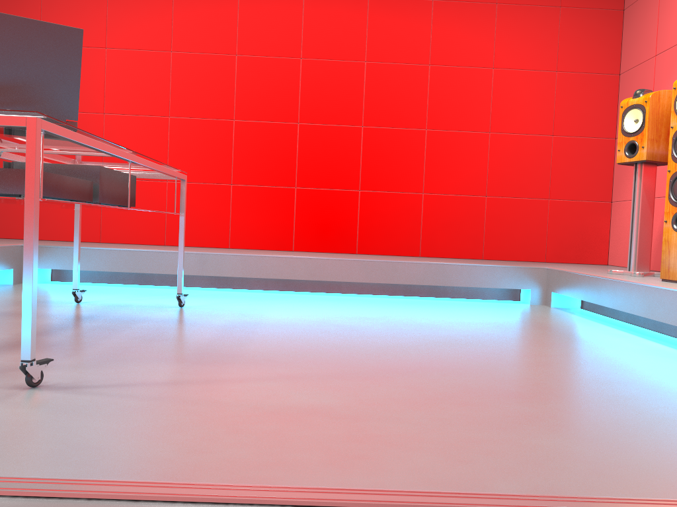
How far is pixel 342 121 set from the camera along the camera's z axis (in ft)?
15.0

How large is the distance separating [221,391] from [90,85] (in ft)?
12.4

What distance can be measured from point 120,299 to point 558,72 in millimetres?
3627

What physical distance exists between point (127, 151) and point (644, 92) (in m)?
2.79

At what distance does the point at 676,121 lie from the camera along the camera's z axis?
287 cm

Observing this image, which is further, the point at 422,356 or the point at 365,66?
the point at 365,66

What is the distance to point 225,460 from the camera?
3.53ft

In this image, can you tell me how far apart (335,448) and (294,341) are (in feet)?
3.57

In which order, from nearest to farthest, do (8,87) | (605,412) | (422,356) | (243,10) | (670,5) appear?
(605,412) → (8,87) → (422,356) → (670,5) → (243,10)

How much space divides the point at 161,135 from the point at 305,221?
129 centimetres

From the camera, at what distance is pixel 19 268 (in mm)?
3739

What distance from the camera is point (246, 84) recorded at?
454 centimetres

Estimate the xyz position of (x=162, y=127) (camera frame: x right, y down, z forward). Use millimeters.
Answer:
(-1359, -975, 4538)

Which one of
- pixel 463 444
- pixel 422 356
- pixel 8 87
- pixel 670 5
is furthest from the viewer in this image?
pixel 670 5

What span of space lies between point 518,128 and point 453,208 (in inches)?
32.0

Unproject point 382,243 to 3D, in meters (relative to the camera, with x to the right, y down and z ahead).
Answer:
(0.35, -0.08, 4.61)

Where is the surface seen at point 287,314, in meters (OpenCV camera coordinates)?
(-0.25, 0.31, 2.93)

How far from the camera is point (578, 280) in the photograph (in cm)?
336

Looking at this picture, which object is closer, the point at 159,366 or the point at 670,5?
the point at 159,366

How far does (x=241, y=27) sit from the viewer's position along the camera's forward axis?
178 inches

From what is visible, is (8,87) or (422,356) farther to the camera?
(422,356)

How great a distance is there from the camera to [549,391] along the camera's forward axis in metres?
1.67

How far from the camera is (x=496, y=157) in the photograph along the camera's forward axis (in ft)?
15.1
